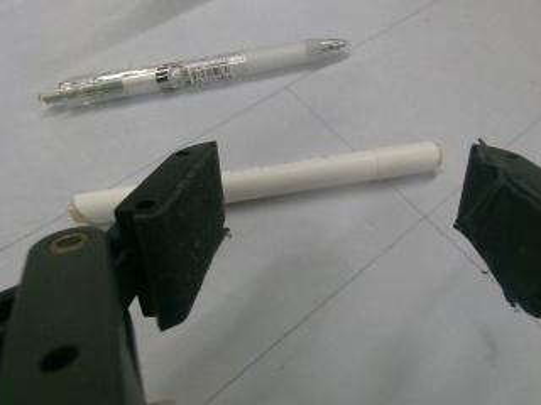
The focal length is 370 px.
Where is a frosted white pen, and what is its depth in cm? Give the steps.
Location: (90, 88)
Opposite edges: (39, 97), (345, 44)
Size in the image = sqrt((345 - 39)^2 + (97 - 44)^2) = 311 px
Actual size: about 14.9 cm
Depth = focal length * actual size / size in the image = 370 * 14.9 / 311 = 17.7 cm
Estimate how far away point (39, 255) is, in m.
0.07
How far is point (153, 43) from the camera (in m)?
0.20
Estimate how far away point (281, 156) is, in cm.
16.3
